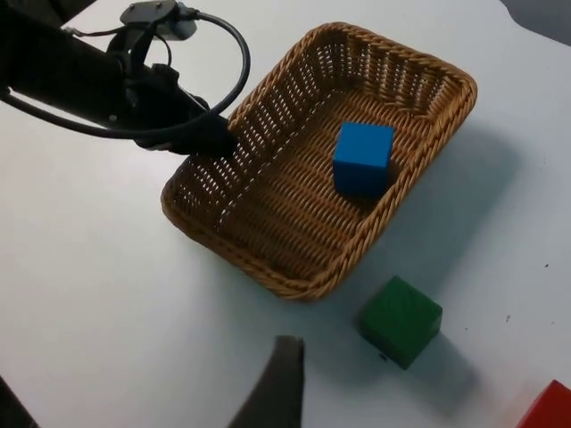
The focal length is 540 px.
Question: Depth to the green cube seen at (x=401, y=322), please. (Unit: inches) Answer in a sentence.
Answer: Relative to the camera, the green cube seen at (x=401, y=322) sits at a depth of 17.3 inches.

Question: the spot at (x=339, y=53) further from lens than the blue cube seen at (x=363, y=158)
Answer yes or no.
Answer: Yes

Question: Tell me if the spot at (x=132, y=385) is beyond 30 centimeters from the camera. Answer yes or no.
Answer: Yes

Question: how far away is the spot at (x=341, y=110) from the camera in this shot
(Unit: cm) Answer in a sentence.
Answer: The depth of the spot at (x=341, y=110) is 62.1 centimeters.

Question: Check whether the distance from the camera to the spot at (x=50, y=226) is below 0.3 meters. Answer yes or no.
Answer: No

